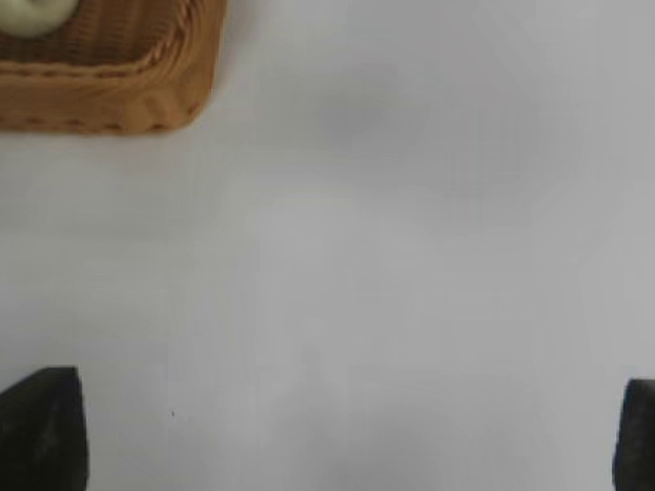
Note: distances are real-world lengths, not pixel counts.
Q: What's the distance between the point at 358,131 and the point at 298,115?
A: 3.6 centimetres.
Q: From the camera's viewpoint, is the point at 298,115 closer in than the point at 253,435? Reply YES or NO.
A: NO.
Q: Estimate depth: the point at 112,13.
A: 44.5 centimetres.
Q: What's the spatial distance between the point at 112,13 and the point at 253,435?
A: 26.8 centimetres.
